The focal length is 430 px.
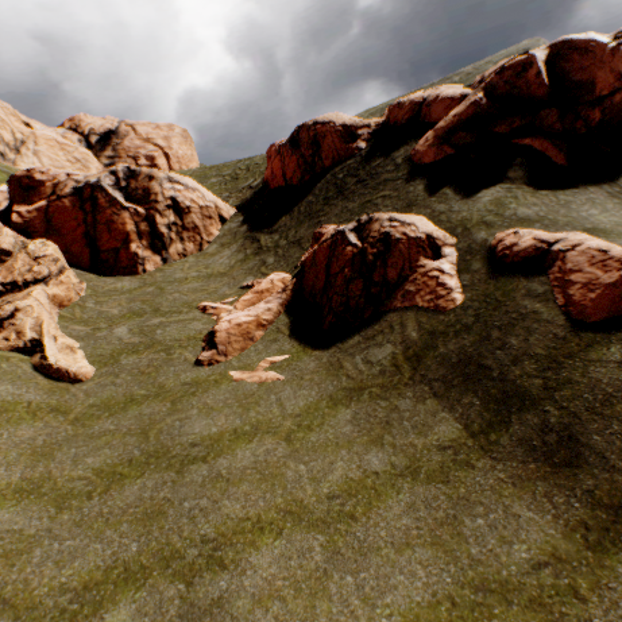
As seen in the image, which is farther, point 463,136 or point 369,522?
point 463,136

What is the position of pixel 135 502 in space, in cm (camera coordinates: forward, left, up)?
(1035, 441, -484)

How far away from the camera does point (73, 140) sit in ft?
174

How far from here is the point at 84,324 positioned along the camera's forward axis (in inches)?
730

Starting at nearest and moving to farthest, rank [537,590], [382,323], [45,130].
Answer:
[537,590], [382,323], [45,130]

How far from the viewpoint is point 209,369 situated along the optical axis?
601 inches

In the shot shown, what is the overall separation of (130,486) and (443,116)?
2165 centimetres

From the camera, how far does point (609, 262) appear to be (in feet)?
39.5

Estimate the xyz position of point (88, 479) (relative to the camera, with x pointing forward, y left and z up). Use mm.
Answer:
(11095, 5988, -4554)

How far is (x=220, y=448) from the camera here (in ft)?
38.2

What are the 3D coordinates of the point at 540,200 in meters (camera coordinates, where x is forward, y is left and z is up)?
(16.42, -8.36, 3.96)

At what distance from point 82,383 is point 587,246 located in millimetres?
16761

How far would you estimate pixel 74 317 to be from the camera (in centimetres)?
1876

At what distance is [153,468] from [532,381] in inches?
400

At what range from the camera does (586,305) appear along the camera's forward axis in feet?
38.2

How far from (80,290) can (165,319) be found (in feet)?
17.0

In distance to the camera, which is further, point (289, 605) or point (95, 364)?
point (95, 364)

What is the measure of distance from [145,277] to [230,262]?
4611 mm

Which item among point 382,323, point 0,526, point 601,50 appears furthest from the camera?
point 601,50

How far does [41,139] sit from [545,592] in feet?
193

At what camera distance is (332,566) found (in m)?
8.42

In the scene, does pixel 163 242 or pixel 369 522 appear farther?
pixel 163 242

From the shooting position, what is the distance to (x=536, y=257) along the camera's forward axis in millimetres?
13797
